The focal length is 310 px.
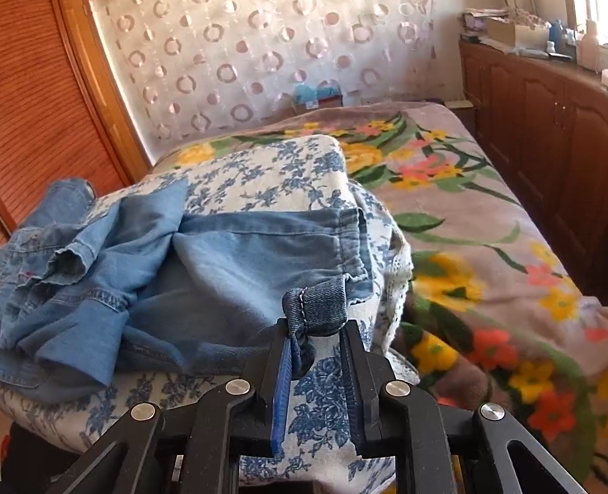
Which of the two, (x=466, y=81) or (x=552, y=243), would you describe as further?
(x=466, y=81)

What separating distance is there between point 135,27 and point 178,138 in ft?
3.236

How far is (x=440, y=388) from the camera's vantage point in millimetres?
376

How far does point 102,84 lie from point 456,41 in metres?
2.532

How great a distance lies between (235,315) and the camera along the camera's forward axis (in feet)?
0.687

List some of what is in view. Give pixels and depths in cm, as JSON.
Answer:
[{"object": "rolled hem cuff", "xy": [318, 304], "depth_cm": 11.3}]

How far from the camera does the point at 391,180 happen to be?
2.742ft

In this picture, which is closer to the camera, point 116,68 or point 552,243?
point 552,243

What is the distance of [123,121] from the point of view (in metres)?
2.003

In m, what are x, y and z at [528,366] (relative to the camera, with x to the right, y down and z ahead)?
(0.328, 0.177, 0.346)

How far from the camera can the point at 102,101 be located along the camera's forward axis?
1.767 meters

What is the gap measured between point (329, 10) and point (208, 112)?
1118mm

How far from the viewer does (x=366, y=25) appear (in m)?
1.592

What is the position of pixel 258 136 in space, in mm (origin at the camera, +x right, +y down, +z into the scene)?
(-209, -507, 1361)

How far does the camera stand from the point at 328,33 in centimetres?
167.2

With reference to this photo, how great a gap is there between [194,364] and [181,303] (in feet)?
0.198

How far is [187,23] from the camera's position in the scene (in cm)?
161.9

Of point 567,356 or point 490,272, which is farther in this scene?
point 490,272
